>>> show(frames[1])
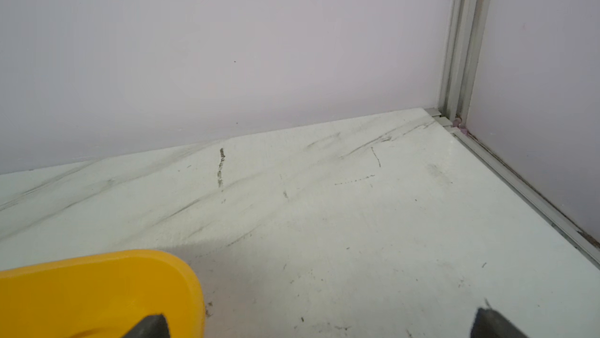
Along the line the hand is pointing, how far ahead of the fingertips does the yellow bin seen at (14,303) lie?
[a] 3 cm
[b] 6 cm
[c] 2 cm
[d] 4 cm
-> b
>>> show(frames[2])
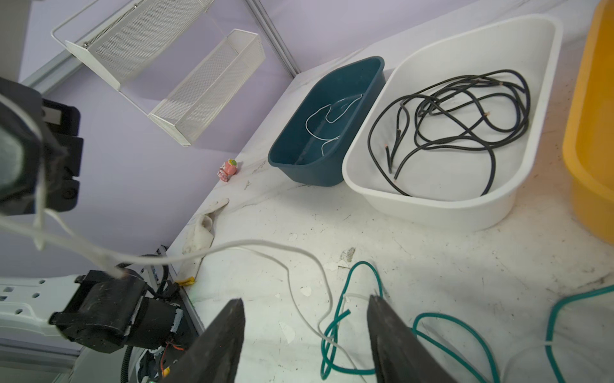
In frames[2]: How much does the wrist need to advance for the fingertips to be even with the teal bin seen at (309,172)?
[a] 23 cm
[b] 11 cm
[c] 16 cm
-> a
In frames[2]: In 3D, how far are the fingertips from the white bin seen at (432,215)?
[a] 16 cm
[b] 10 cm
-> a
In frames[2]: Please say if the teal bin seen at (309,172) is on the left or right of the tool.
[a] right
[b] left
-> a
